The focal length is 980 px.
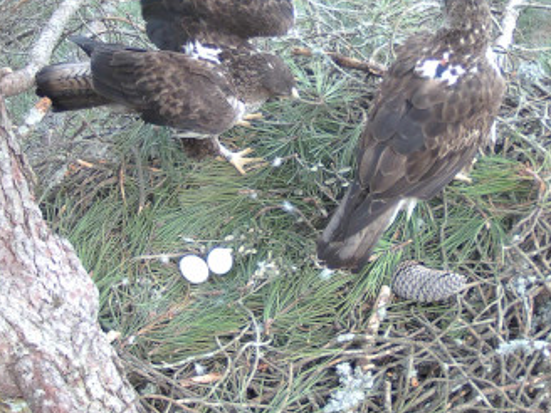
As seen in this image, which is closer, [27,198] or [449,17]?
[27,198]

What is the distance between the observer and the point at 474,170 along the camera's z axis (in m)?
2.85

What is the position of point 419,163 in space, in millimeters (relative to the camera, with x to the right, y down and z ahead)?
(391, -116, 2671)

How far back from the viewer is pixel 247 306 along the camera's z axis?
8.86ft

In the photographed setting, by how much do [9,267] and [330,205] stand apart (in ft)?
3.67

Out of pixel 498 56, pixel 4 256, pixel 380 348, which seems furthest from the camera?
pixel 498 56

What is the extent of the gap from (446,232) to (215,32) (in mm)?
1069

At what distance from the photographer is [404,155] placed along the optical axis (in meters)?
2.65

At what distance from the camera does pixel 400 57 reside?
9.58 ft

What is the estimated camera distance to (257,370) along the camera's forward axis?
8.39 ft

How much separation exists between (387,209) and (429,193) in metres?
0.15

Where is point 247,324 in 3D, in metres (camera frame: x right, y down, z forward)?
(-0.07, 0.32, 2.63)

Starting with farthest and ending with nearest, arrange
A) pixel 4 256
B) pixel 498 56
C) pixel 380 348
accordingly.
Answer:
pixel 498 56 > pixel 380 348 > pixel 4 256

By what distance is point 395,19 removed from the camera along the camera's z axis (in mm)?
3481

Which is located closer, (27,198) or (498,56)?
(27,198)

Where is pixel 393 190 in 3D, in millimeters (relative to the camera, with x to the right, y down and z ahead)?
(319, -43, 2642)

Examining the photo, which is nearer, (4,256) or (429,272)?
(4,256)

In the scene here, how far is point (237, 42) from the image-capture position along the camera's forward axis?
10.8 ft

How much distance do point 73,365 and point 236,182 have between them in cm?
89

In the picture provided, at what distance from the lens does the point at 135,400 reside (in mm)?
2401

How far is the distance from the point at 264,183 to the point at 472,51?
0.72 metres

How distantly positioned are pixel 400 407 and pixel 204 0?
153cm

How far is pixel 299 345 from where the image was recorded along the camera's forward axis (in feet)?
8.48
